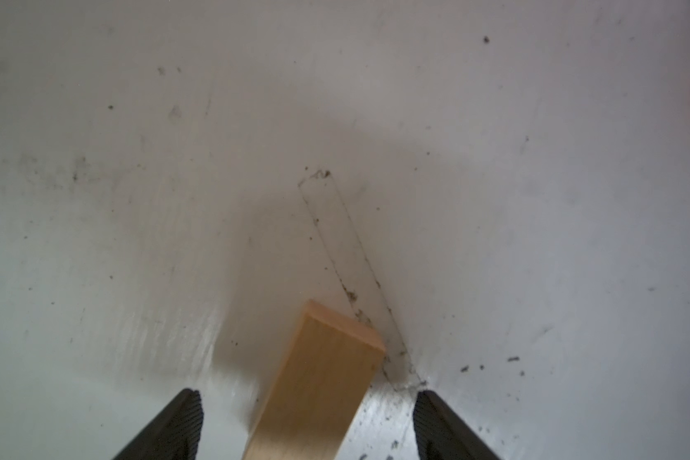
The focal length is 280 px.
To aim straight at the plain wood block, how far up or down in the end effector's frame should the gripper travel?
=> 2.0 cm up
